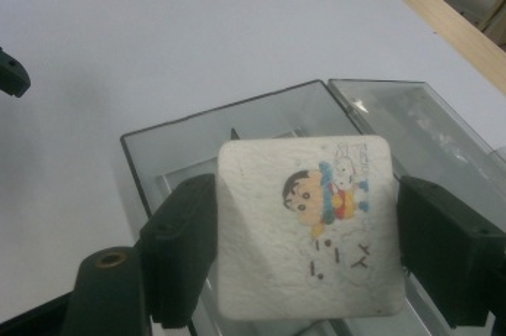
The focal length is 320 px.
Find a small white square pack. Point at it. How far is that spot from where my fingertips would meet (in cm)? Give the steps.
Where the fingertips would meet: at (302, 193), depth ≈ 11.2 cm
Small white square pack: at (309, 254), depth ≈ 8.7 cm
Ahead = object depth - fingertip depth = 8.7 - 11.2 = -2.5 cm
Right of the fingertips ≈ 0.0 cm
Down from the fingertips ≈ 1.5 cm
Straight-line distance = √(ahead² + right² + down²) = √((-2.5)² + 0.0² + 1.5²) = 2.9 cm
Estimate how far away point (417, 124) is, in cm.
25.5
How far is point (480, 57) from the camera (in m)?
0.355
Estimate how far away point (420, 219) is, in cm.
8.1
